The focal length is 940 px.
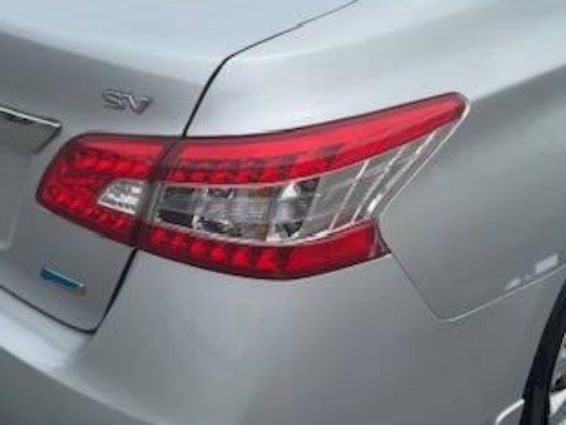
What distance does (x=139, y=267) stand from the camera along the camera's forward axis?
4.99 feet

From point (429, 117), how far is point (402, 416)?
52 cm

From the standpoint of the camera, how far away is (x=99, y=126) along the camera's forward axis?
4.98 feet

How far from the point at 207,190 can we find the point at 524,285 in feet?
2.21

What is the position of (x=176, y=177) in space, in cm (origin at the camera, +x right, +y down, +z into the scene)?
(-16, -5, 146)

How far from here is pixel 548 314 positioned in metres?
1.87

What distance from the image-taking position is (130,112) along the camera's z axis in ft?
4.89

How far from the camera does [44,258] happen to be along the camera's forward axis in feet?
5.50

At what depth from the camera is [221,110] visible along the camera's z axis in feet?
4.72

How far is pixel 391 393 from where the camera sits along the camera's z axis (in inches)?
63.1

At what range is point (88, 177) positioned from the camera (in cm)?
154

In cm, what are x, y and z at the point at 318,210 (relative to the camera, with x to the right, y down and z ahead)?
(6, 0, 147)

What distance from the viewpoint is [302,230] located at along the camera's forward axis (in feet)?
4.80

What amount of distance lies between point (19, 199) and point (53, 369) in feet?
0.98

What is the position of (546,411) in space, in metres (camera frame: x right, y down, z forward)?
(0.58, 0.44, 2.06)

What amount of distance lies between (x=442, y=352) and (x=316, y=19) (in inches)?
24.3

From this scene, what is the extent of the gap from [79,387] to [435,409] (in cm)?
62

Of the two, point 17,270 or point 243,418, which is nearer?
point 243,418

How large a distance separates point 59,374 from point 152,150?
17.5 inches

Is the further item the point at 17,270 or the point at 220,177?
the point at 17,270
